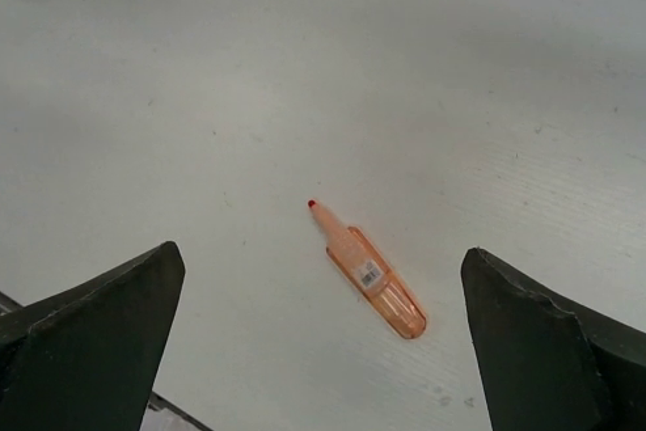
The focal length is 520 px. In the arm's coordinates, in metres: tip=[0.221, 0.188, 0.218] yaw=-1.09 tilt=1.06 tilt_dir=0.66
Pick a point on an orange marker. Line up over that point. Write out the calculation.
Orange marker: at (351, 250)
Going straight down, the gripper lands at: (424, 271)
Error right in the image ≈ -0.046 m
Error up in the image ≈ 0.013 m
Image right, in the arm's axes = (cos(yaw), sin(yaw)) = (cos(-1.09), sin(-1.09)) = (0.462, -0.887)
Image up, in the arm's axes = (-sin(yaw), cos(yaw)) = (0.887, 0.462)
Move = error right * image right + error up * image up = -0.046 * (0.462, -0.887) + 0.013 * (0.887, 0.462) = (-0.010, 0.047) m
Goal = tip + move = (0.221, 0.188) + (-0.010, 0.047) = (0.211, 0.235) m
Distance to move = sqrt((-0.010)^2 + 0.047^2) = 0.048 m
Lined up before moving (within 0.02 m)? 0.048 >= 0.02, so no
